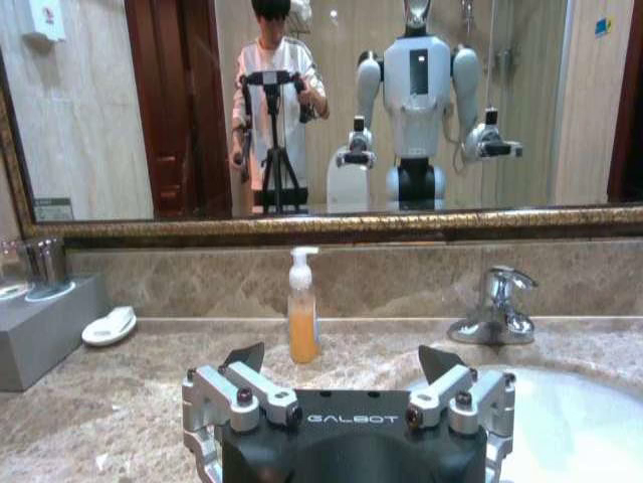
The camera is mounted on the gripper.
range to point (x=134, y=280): 0.7 m
the soap bottle @ (x=302, y=321) z distance from camera: 0.6 m
point (x=237, y=95) range from camera: 1.6 m
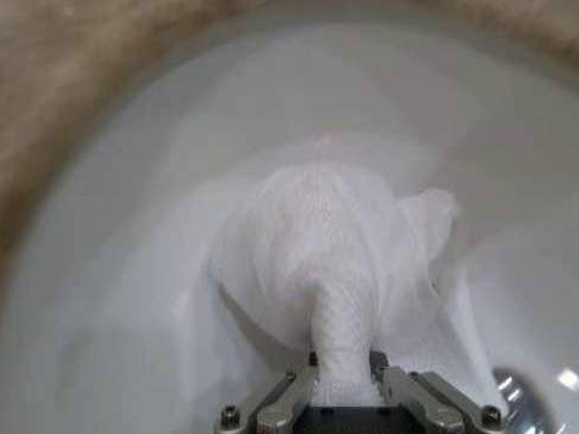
range to the small white bunched cloth towel @ (x=329, y=248): 0.2 m
point (x=278, y=237) z distance from camera: 0.2 m
point (x=163, y=35) range from camera: 0.2 m
